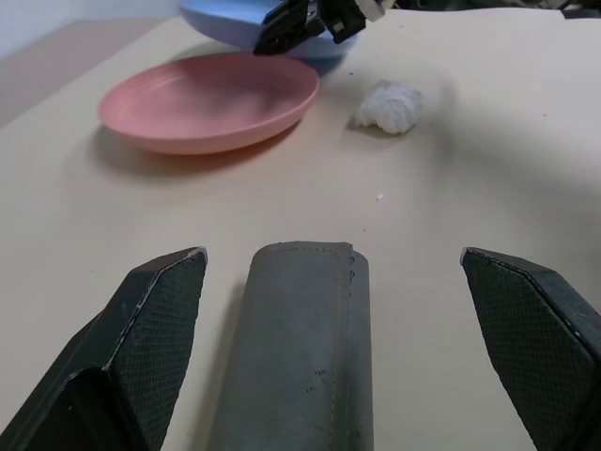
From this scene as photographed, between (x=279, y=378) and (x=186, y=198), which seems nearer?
(x=279, y=378)

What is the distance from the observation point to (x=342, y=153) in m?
0.299

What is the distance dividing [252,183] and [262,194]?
0.016 metres

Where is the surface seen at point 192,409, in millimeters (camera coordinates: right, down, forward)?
(-48, 80, 164)

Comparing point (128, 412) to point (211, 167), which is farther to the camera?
point (211, 167)

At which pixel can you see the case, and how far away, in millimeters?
[305, 349], 157 millimeters

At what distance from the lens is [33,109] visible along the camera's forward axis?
430 millimetres

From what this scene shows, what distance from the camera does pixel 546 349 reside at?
0.067 meters

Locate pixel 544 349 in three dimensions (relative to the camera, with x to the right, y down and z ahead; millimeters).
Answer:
(45, 22, 68)

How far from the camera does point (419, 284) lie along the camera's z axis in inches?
7.83

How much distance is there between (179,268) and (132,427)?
0.107 feet

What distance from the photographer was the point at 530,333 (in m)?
0.072

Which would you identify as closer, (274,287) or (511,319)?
(511,319)

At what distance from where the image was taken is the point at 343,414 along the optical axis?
0.139 m

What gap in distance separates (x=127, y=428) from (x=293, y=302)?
118 mm

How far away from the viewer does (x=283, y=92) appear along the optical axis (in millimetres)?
368

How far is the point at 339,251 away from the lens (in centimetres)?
19.6

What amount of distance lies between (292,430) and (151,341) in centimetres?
8.8
